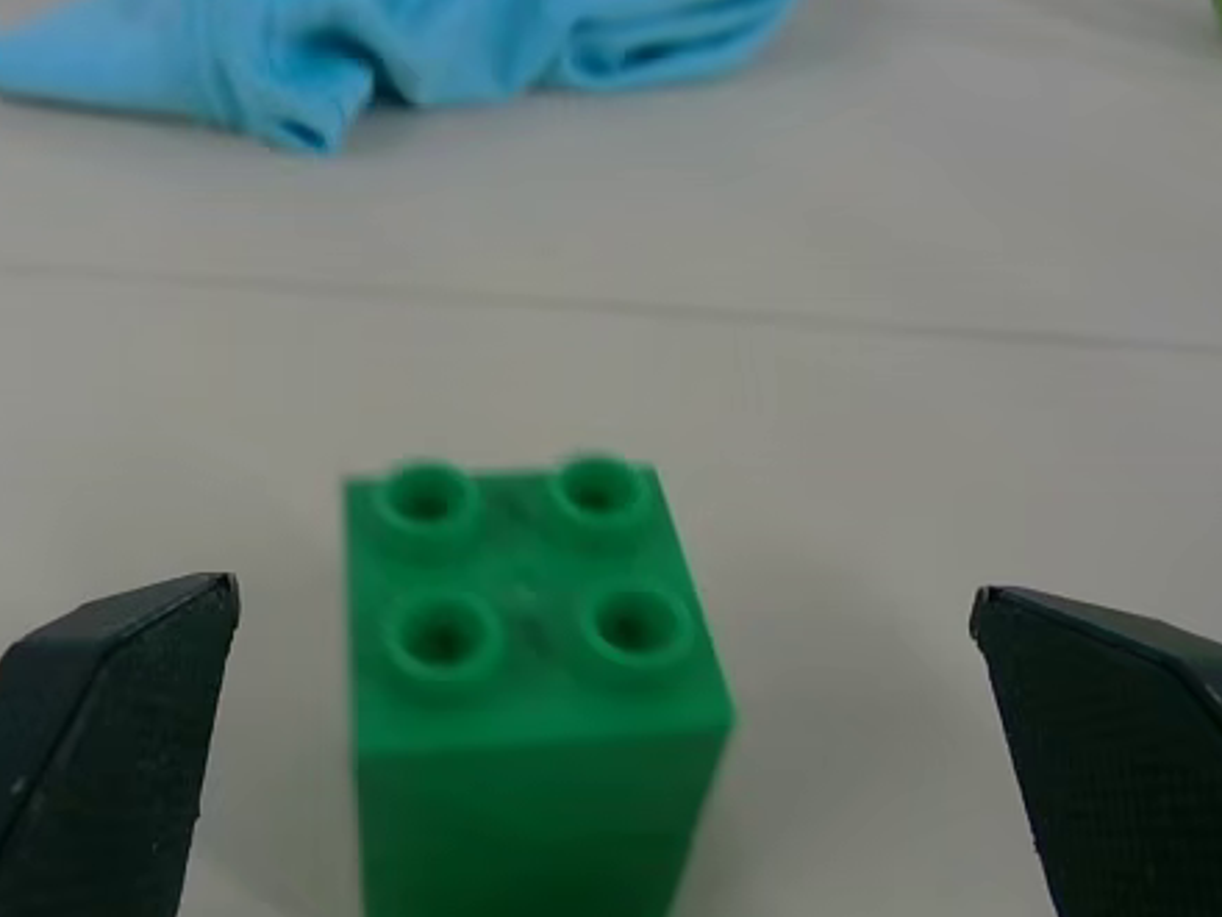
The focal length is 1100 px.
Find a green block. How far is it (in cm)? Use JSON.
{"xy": [531, 698], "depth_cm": 8.9}
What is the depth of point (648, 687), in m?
0.090
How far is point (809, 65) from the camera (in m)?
0.305
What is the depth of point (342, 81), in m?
0.248
